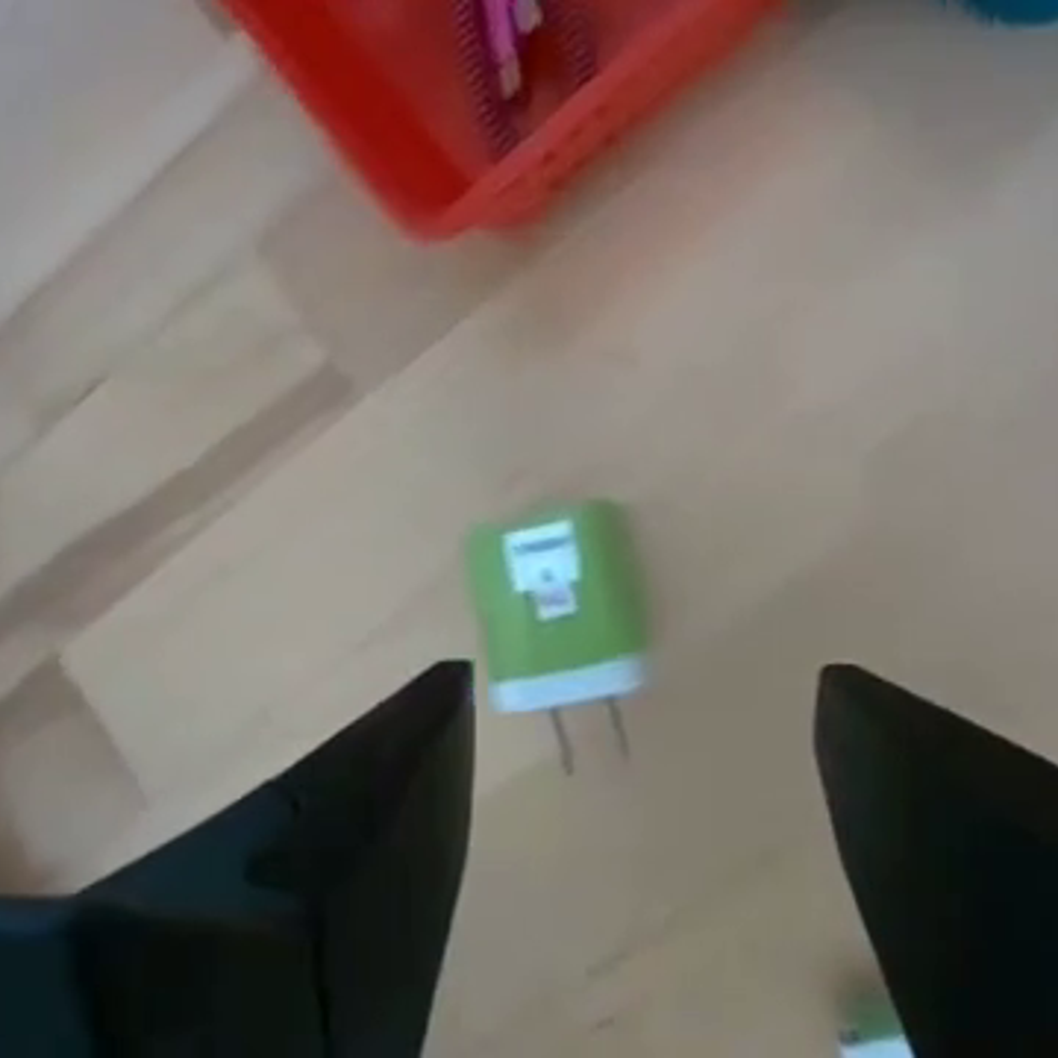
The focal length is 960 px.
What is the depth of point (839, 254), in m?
0.209
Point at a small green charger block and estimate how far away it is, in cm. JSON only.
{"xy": [553, 571], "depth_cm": 18.8}
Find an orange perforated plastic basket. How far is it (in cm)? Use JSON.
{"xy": [362, 54], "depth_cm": 21.8}
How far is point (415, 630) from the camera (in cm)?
22.6
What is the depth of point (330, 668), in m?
0.230
